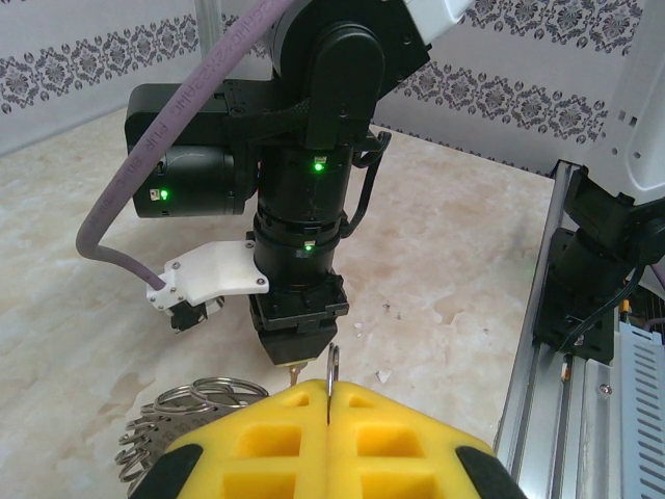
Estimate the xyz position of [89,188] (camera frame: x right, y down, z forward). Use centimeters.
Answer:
(-30.8, -8.4, 53.0)

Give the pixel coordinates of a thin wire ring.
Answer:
(330, 366)

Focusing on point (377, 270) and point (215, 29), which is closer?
point (377, 270)

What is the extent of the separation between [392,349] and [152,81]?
71.7 centimetres

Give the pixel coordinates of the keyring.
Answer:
(171, 417)

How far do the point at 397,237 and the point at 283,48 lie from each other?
34.8 centimetres

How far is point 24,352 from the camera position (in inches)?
13.73

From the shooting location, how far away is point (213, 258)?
0.28 m

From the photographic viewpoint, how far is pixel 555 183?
0.63 meters

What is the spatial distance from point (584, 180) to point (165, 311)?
0.37 metres

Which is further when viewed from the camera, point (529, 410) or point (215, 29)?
point (215, 29)

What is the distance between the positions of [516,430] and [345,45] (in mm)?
317

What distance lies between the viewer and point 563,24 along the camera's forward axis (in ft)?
1.89

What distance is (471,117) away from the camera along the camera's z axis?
711mm

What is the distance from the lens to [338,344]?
37.9cm

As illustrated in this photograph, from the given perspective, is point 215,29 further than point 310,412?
Yes

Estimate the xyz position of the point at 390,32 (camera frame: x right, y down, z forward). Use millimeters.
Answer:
(29, -99, 182)

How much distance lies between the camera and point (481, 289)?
445 mm

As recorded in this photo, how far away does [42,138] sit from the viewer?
63.3cm
